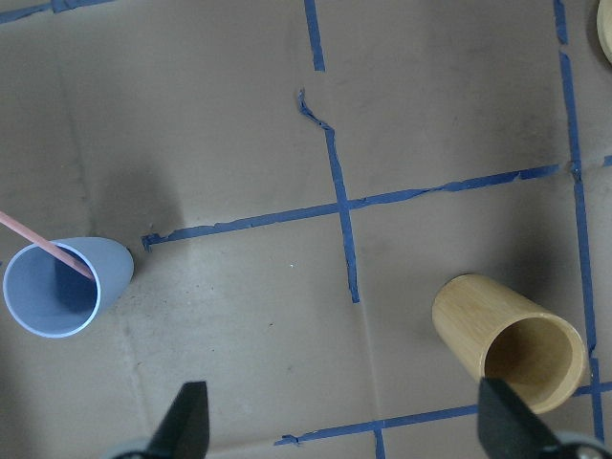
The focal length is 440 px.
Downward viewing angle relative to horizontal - 82°
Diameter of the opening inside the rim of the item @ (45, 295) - 7.2 centimeters
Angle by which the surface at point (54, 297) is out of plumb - 6°
